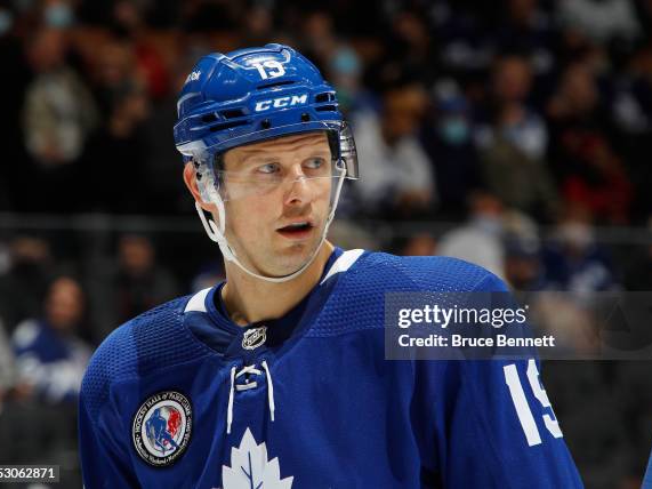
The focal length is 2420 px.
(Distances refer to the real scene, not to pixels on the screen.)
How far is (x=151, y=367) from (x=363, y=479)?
0.67 meters

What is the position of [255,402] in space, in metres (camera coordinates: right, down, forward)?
(-0.12, 0.26, 4.00)

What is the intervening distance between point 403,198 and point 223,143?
10560 mm

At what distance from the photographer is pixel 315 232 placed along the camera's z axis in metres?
4.05

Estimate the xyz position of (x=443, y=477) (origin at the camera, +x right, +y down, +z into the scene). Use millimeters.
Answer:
(186, 367, 3821)

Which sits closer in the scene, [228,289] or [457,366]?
[457,366]

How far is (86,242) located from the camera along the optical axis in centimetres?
1121

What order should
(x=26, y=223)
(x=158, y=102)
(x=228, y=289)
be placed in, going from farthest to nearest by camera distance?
(x=158, y=102)
(x=26, y=223)
(x=228, y=289)

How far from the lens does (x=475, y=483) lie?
3705mm

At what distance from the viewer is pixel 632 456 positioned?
7326 millimetres

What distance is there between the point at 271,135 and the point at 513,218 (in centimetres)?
975

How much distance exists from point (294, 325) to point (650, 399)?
3365 millimetres

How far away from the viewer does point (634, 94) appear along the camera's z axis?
18.5 m

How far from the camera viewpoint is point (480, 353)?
376 cm

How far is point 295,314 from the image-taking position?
163 inches

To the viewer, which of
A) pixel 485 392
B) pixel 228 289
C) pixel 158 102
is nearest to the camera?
pixel 485 392

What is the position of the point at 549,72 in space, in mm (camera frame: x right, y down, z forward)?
(1677, -1288, 18112)

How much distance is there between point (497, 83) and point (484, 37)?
1630 millimetres

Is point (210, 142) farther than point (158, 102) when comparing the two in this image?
No

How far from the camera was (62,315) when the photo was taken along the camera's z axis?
10.9 m

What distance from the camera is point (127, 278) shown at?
35.9 feet

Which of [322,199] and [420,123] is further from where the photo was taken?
[420,123]

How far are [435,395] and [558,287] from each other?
747 centimetres
